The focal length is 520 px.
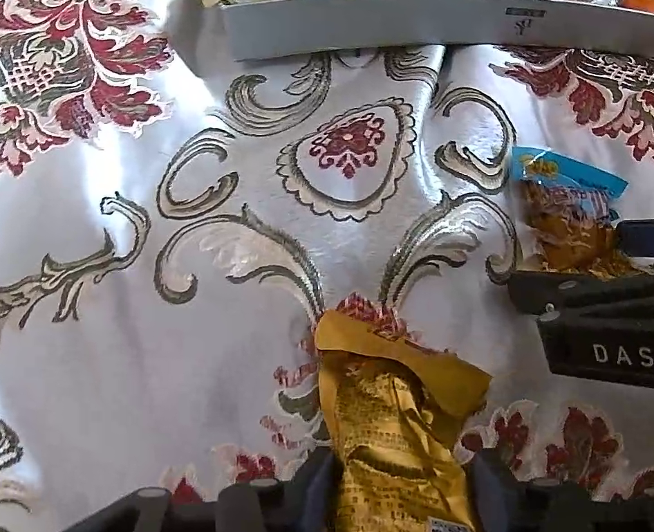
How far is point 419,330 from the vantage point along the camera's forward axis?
0.192 metres

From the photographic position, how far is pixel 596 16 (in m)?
0.249

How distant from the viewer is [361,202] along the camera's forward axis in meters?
0.209

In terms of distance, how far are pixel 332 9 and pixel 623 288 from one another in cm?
20.3

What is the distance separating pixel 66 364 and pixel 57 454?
3.9 cm

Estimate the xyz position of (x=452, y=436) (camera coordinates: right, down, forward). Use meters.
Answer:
(0.038, 0.052, 0.149)

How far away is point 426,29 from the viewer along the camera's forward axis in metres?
0.264

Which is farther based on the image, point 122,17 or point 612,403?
point 122,17

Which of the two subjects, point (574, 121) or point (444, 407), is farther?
point (574, 121)

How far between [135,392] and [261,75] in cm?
19.6

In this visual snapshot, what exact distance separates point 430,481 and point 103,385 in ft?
0.369

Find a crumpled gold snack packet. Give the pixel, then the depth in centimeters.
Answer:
(393, 452), 13.3 centimeters

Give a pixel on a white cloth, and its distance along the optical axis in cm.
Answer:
[123,272], 19.8 cm

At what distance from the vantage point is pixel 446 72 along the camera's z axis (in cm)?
26.4

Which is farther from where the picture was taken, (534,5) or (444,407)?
(534,5)

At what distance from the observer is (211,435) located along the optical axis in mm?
160

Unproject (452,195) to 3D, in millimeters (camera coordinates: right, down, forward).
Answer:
(51, -30, 208)

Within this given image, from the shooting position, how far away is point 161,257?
0.679 ft

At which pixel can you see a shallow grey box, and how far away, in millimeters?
(469, 27), 261 millimeters

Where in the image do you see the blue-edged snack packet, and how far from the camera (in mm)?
[566,203], 215 mm

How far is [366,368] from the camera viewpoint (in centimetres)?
15.9
